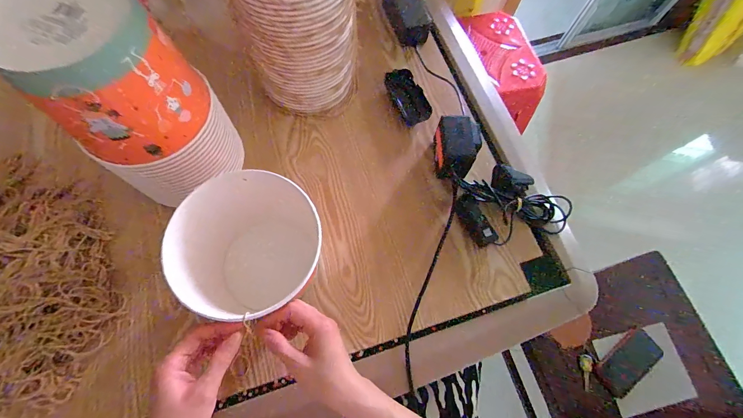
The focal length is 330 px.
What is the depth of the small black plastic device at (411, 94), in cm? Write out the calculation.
Edge pixels: (393, 69), (420, 122)
Physical span ≈ 10.5 cm
Span in the image = √((420 - 393)² + (122 - 69)²) = 59 px
Distance from the camera = focal length · physical span / span in the image = 330 · 10.5 / 59 = 58.7 cm
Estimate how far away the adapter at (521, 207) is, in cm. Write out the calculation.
Edge pixels: (455, 206), (573, 206)
Physical span ≈ 18.0 cm
Span in the image = 573 - 455 = 118 px
Distance from the camera = focal length · physical span / span in the image = 330 · 18.0 / 118 = 50.3 cm
